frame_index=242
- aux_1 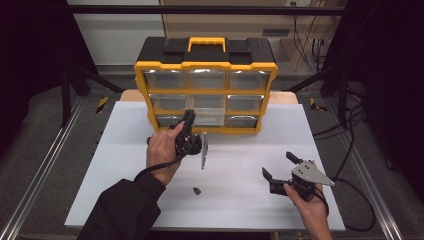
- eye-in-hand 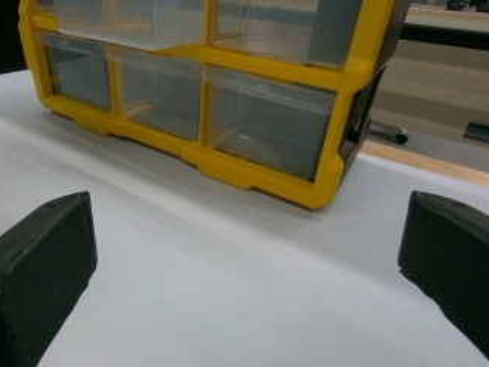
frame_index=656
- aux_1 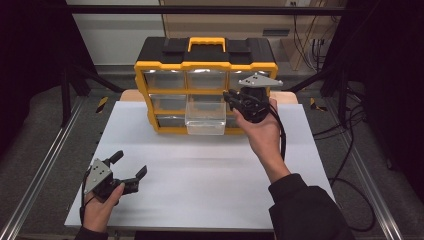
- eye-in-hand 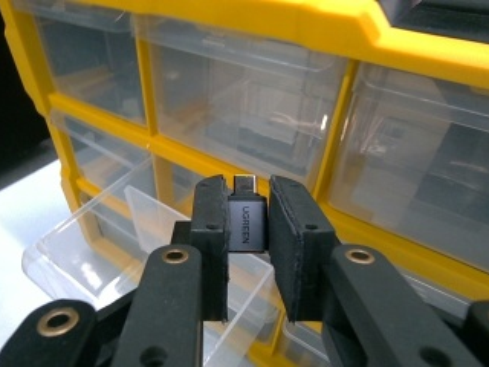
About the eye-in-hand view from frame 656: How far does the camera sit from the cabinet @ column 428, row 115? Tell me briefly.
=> The camera is 125 millimeters from the cabinet @ column 428, row 115.
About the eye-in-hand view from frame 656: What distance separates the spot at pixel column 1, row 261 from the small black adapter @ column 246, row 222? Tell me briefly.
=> It comes to 419 millimeters.
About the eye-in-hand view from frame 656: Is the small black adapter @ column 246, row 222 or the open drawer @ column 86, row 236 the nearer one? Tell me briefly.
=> It's the small black adapter.
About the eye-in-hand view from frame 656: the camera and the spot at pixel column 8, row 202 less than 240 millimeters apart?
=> no
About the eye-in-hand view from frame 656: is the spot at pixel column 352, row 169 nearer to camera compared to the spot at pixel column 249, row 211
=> no
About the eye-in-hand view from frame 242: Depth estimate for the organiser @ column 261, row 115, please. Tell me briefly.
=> About 291 millimeters from the camera.
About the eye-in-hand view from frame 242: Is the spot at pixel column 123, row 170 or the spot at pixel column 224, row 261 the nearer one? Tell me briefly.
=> It's the spot at pixel column 224, row 261.
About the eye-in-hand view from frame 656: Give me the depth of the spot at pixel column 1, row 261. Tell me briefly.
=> It's roughly 384 millimeters from the lens.
